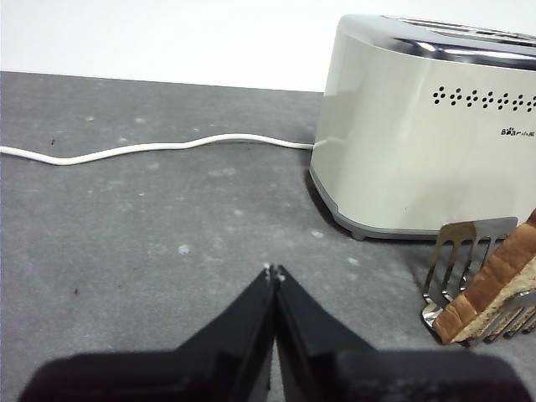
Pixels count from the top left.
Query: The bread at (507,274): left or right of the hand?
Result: right
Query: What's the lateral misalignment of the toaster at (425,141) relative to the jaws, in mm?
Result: right: 116
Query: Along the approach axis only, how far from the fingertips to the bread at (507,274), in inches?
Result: 3.1
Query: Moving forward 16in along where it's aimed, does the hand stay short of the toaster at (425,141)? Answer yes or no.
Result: no
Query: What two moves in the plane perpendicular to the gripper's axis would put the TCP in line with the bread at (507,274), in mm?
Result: right: 135 and down: 46
